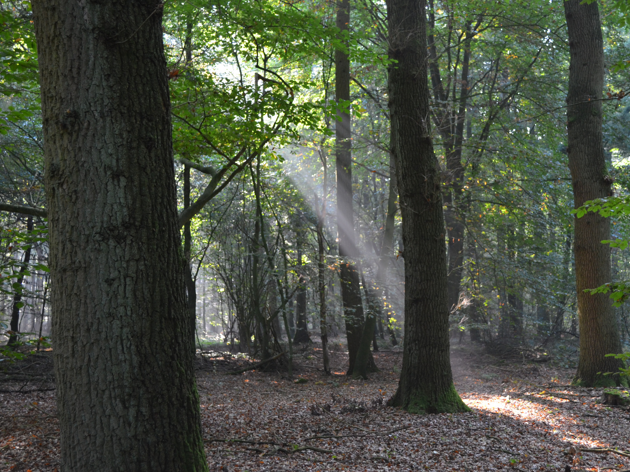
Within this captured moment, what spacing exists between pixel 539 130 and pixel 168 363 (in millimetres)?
12835

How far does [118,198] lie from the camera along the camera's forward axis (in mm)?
2381

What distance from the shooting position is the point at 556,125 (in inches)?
491

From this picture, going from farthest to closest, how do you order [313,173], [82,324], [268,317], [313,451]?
1. [313,173]
2. [268,317]
3. [313,451]
4. [82,324]

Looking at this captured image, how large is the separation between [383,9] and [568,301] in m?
12.8

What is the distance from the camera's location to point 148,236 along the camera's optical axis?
2.43 metres

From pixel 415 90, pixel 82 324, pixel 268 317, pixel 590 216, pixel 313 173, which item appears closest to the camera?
pixel 82 324

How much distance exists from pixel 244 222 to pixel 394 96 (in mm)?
6773

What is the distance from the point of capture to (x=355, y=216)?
21.7 m

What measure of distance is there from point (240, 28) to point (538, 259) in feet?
33.5

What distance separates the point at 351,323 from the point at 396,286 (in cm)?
189

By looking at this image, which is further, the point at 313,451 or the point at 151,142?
the point at 313,451

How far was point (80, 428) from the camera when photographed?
2.32 metres

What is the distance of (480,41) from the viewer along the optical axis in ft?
37.6

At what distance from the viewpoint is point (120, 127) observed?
2.42 meters

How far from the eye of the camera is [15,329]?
1212 cm

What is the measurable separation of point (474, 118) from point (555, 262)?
487 centimetres

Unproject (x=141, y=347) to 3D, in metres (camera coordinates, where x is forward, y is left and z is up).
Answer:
(2.35, 0.89, -0.58)

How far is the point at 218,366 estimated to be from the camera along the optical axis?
1142cm

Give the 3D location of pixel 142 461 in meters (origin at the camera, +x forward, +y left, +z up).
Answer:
(2.30, 0.87, -1.15)

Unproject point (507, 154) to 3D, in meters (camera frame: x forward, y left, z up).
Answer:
(10.96, -4.77, 2.01)

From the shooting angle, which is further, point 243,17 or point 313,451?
point 243,17

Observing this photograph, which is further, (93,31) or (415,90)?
(415,90)
